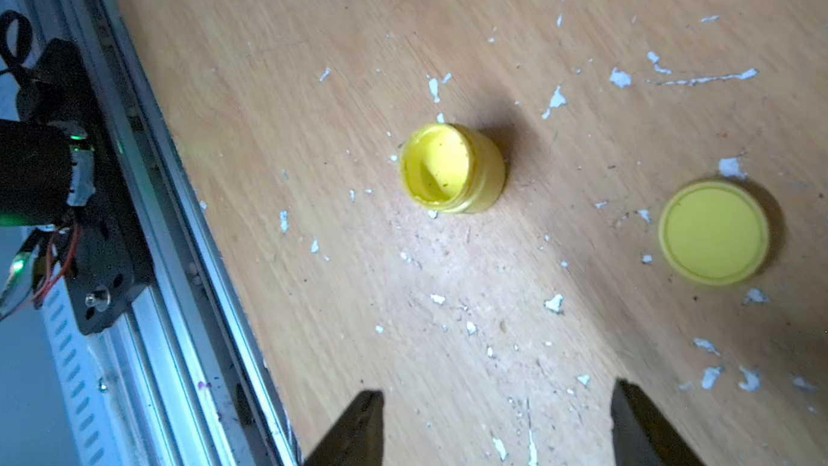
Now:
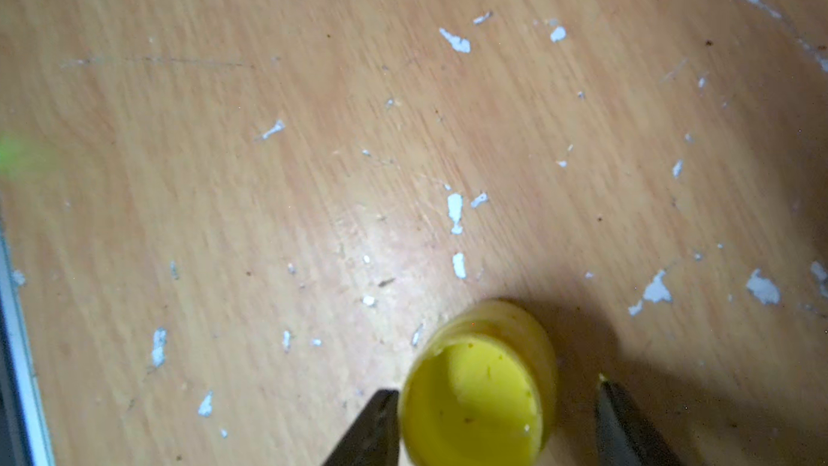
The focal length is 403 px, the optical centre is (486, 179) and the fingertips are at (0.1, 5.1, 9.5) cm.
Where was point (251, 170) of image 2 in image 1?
[316, 102]
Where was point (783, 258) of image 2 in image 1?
[630, 55]
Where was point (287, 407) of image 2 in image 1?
[358, 233]
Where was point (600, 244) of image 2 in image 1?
[520, 82]
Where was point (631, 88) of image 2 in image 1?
out of view
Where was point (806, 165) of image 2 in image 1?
out of view
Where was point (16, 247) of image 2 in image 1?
[199, 189]
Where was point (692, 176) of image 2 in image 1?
[569, 22]
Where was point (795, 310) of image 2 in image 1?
[641, 85]
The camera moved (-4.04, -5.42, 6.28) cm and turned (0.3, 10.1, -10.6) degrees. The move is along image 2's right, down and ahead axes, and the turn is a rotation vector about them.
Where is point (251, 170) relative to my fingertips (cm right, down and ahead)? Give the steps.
In image 1: (316, 102)
Lens distortion: small
With the camera's turn undone = (316, 102) rotated by (-0.3, -10.1, 10.6) degrees = (245, 57)
Disparity in y = 57 - 170 = -113 px
Pixels from centre = 57 - 179 = -122 px
Depth = (focal length * move down - pixels from centre * move ahead) / disparity = (403 * (-5.42) - (-122) * 6.28) / (-113) = (-2184.26 - (-766.16)) / (-113) = -1418.1 / (-113) = 12.5 cm
Right of the camera = (x - centre x) * depth / focal length = (251 - 486) * 12.5 / 403 = -7.3 cm
Down from the camera = (y - centre y) * depth / focal length = (170 - 179) * 12.5 / 403 = -0.3 cm
From the fingertips = (right, down, depth) - fingertips = (-7.3, -0.3, 12.5) - (0.1, 5.1, 9.5) = (-7.4, -5.4, 3.0) cm
Between the fingers? no
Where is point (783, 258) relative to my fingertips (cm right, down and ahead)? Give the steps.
In image 1: (630, 55)
Lens distortion: small
With the camera's turn undone = (630, 55) rotated by (-0.3, -10.1, 10.6) degrees = (573, 84)
Disparity in x = 573 - 783 = -210 px
Pixels from centre = 573 - 486 = 87 px
Depth = (focal length * move right - pixels from centre * move ahead) / disparity = (403 * (-4.04) - 87 * 6.28) / (-210) = (-1628.12 - 546.36) / (-210) = -2174.48 / (-210) = 10.4 cm
Right of the camera ~ 7.6 cm
Down from the camera ~ 1.9 cm
From the fingertips = (right, down, depth) - fingertips = (7.6, 1.9, 10.4) - (0.1, 5.1, 9.5) = (7.5, -3.2, 0.9) cm
Between the fingers? no
